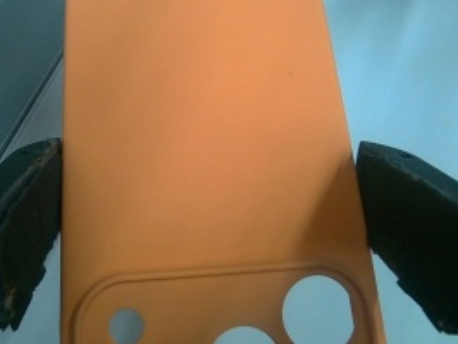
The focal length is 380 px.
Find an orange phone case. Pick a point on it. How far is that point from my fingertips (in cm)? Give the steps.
Where the fingertips would meet: pixel (207, 162), depth ~ 11.4 cm
Orange phone case: pixel (212, 212), depth ~ 8.1 cm
Ahead = object depth - fingertip depth = 8.1 - 11.4 = -3.3 cm
Right of the fingertips ~ -0.2 cm
Down from the fingertips ~ 0.9 cm
Distance = sqrt(ahead**2 + right**2 + down**2) = sqrt((-3.3)**2 + (-0.2)**2 + 0.9**2) = 3.4 cm
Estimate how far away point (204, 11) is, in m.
0.10
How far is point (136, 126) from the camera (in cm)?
8.7
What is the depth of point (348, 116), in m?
0.19
